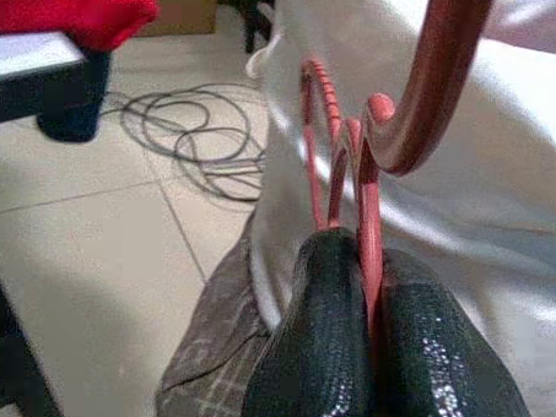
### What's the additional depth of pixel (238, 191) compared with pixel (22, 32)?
Close to 41.1 inches.

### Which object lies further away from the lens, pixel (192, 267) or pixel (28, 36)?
Pixel (192, 267) is farther.

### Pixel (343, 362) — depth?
Its depth is about 2.4 inches.

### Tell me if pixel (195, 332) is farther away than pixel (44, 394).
yes

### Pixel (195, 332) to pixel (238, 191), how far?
31.3 inches or so.

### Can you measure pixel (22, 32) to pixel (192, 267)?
approx 35.0 inches

